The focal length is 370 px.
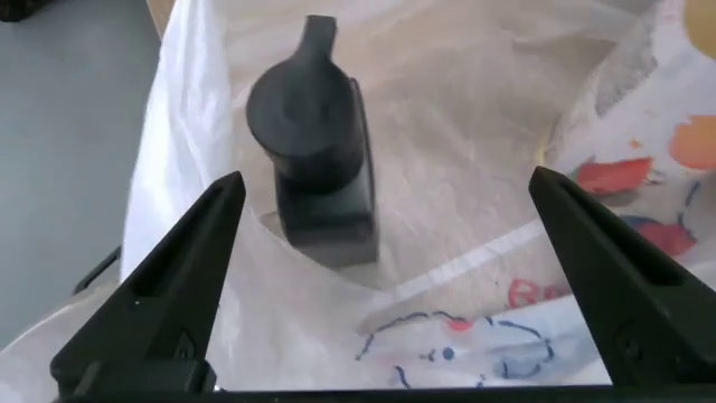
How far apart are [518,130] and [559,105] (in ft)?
0.10

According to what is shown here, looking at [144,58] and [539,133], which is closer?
[539,133]

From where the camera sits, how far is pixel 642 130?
161mm

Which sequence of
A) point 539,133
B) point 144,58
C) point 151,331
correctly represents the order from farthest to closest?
point 144,58, point 539,133, point 151,331

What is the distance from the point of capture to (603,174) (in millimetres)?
191

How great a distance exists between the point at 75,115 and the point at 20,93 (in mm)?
201

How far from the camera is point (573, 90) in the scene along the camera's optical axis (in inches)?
9.34

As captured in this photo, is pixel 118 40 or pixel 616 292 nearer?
pixel 616 292

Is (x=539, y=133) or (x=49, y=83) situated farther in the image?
(x=49, y=83)

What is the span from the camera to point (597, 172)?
193 millimetres

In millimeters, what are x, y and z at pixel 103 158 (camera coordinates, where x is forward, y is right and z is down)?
(893, -621, -100)

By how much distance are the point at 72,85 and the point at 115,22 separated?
20.6cm

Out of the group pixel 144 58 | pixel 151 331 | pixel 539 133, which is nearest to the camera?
pixel 151 331

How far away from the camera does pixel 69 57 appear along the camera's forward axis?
3.218 ft

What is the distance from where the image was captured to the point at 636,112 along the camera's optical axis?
160 mm

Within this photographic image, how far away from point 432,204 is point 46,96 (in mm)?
1164

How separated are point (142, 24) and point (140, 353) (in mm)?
1168

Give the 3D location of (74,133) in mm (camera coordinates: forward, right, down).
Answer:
(917, -712, -165)

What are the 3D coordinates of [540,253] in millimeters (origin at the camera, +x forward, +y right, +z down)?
(211, 107, 32)

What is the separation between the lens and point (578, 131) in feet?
0.64

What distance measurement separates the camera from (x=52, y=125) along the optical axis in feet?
3.06

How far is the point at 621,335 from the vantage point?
0.08m

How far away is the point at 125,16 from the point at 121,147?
0.39m
